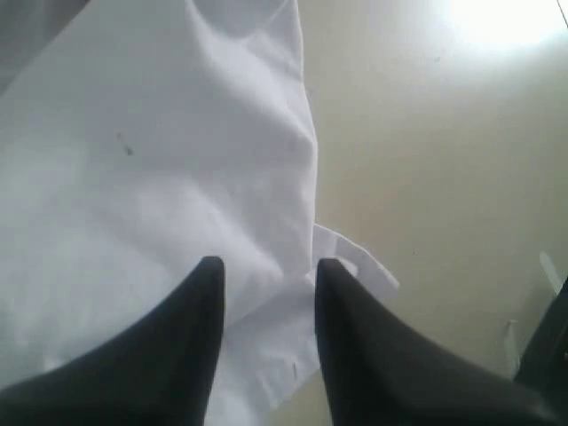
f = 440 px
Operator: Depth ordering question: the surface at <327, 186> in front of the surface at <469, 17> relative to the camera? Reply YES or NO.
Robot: YES
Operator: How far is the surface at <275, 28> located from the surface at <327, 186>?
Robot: 124 mm
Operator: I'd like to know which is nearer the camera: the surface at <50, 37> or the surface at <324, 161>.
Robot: the surface at <50, 37>
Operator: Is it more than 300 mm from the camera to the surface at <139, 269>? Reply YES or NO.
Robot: NO
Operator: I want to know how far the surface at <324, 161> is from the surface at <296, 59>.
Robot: 80 mm
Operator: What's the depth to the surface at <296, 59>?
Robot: 334 mm
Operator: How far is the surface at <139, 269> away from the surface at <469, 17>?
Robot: 423 mm
